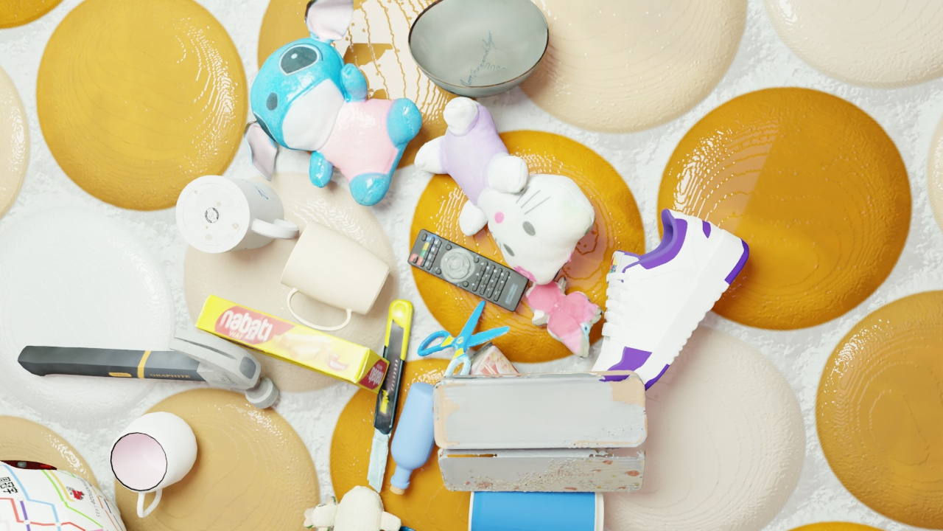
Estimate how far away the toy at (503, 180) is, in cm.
73.7
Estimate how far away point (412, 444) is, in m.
0.770
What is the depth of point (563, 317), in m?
0.740
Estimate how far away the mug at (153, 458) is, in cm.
81.7
